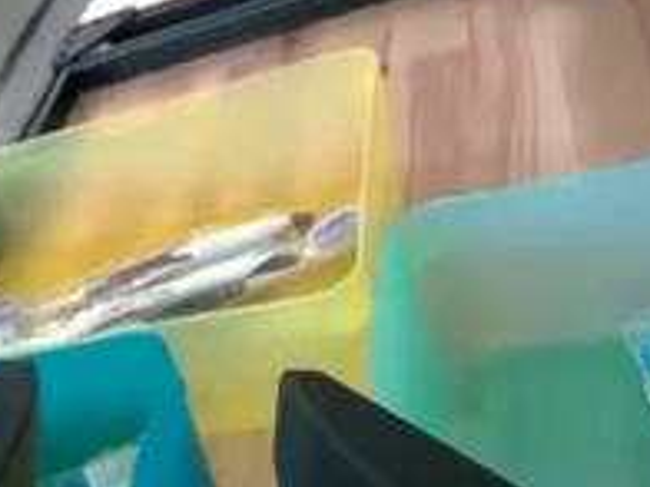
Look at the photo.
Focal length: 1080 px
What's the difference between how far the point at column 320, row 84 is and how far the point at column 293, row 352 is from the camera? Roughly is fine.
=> 16 cm
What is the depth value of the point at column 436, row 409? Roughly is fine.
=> 41 cm
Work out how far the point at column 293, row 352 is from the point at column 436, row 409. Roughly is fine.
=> 6 cm
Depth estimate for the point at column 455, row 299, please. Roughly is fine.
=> 43 cm
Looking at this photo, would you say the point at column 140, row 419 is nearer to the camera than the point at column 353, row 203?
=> Yes
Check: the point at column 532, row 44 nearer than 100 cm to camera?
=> Yes
